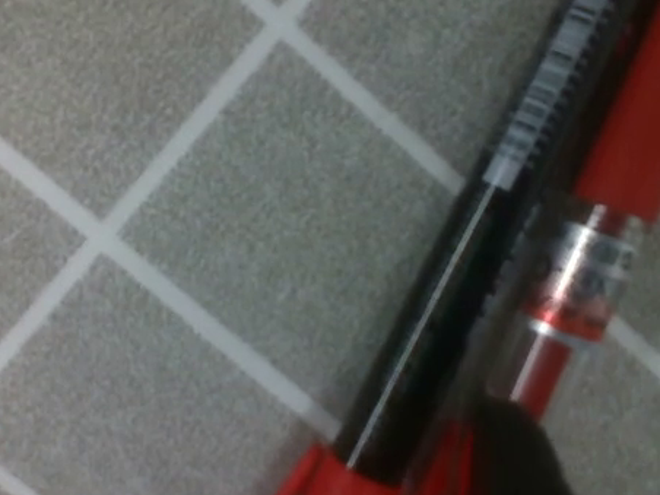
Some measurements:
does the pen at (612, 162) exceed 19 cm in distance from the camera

no

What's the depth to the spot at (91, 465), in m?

around 0.128 m

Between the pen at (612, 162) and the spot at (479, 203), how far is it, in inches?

around 0.7 in

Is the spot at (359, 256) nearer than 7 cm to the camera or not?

no

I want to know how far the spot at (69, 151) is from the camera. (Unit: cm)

around 12.0 cm

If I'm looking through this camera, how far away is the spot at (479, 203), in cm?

around 11.8 cm

